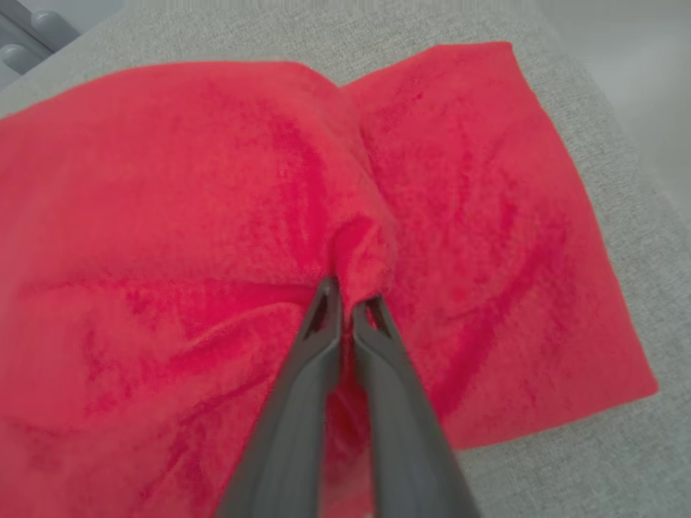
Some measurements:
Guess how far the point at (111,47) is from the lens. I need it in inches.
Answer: Approximately 5.7in
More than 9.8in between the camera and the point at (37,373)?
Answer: No
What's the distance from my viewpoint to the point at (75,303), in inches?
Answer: Approximately 5.1in
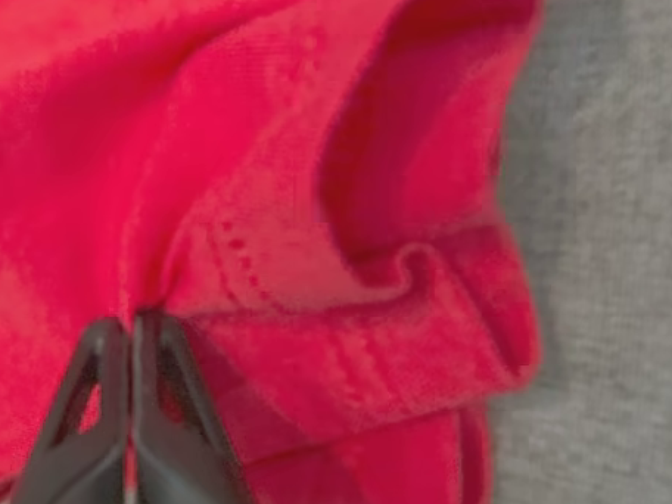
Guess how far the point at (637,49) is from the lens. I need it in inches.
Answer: Approximately 3.5in
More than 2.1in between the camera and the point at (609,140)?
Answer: Yes
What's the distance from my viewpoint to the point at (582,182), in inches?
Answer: Approximately 3.6in
